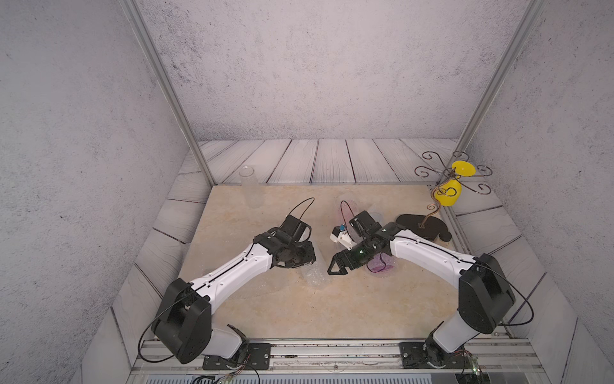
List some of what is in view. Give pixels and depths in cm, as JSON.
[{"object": "clear glass vase", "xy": [252, 190], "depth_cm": 118.8}, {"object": "yellow plastic wine glass", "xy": [447, 195], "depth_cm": 74.7}, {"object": "black wire glass stand", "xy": [449, 180], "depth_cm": 84.3}]
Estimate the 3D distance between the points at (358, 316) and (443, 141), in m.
0.834
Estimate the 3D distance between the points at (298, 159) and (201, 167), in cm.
46.3
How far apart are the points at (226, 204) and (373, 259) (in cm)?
76.6
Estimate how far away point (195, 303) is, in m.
0.420
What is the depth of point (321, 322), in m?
0.819
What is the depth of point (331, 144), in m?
1.104
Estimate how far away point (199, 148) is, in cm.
110.4
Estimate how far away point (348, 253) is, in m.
0.744
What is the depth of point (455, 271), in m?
0.476
